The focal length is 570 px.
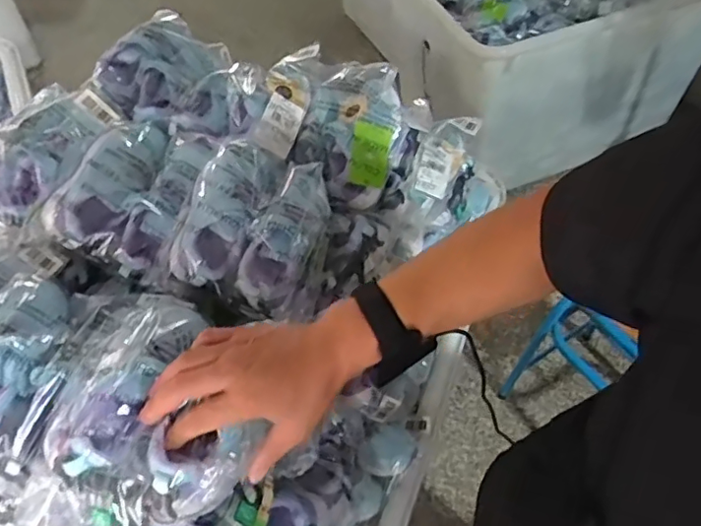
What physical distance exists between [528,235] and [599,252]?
0.336 feet

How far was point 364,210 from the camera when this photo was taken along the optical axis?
71.0 centimetres

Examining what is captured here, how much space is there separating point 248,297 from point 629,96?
74.11 inches

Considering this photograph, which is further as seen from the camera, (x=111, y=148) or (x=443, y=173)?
(x=443, y=173)

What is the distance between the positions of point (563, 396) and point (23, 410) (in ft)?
4.603

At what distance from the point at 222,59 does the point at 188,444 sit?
1.882 feet

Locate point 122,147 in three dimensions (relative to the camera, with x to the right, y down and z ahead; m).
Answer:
(-0.270, -0.137, 0.688)

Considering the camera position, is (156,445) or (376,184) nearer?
(156,445)

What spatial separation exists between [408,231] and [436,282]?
1.068 feet

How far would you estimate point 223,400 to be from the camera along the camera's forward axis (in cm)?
45.6

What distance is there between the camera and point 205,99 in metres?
0.754

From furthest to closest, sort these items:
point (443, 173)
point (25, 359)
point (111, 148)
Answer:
point (443, 173) → point (111, 148) → point (25, 359)

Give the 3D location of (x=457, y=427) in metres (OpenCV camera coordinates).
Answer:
(0.289, 0.444, 1.518)

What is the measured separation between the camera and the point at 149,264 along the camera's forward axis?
65.7 centimetres

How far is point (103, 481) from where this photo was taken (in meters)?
0.458

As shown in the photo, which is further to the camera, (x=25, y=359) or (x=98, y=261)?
(x=98, y=261)

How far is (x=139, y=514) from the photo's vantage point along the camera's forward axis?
0.457m

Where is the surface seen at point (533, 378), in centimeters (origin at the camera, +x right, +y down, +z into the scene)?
(52.4, 33.1, 160.1)

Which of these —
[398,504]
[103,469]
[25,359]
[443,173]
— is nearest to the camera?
[103,469]

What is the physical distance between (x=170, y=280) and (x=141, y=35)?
367mm

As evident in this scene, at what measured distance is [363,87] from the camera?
72.0 cm

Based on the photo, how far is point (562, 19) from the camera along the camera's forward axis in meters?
1.874

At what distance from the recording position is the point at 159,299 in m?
0.613
